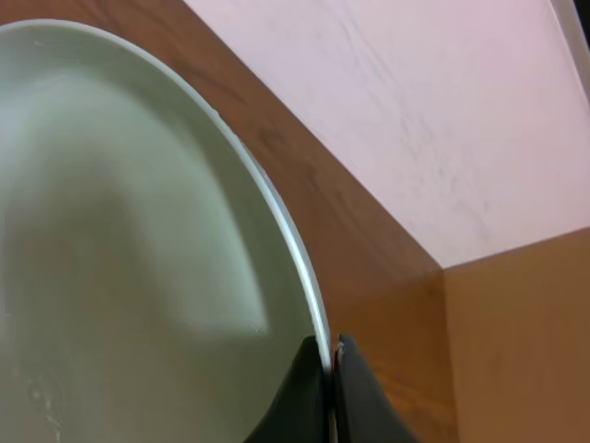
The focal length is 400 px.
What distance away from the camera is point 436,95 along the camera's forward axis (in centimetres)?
56.4

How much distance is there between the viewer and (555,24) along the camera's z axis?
47.0cm

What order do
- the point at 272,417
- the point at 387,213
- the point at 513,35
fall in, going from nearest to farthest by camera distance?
1. the point at 272,417
2. the point at 513,35
3. the point at 387,213

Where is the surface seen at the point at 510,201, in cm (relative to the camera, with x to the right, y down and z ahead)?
(39.6, -3.7, 71.3)

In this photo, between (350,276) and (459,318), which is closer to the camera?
(350,276)

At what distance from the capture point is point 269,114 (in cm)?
59.2

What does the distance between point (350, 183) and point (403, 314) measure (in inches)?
9.98

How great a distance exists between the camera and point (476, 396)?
72.4 cm

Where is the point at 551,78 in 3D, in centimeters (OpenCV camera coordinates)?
(34.9, -19.5, 52.3)

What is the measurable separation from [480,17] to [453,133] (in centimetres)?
17.7

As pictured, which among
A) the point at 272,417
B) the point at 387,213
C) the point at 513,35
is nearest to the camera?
the point at 272,417

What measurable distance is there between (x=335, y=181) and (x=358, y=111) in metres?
0.13

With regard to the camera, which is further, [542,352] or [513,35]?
[542,352]

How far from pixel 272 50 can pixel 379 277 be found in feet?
1.31

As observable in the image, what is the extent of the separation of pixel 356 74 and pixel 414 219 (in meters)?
0.34

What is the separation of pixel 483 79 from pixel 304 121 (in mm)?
264

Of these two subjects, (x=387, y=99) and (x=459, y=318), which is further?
(x=459, y=318)

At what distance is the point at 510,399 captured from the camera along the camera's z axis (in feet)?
2.25

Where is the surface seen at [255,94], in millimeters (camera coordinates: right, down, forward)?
(-56, -184, 584)

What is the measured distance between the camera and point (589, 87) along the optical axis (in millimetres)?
527

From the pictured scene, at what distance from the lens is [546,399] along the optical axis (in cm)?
65.1

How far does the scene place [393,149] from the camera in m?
0.65

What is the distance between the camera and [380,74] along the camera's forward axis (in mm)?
550
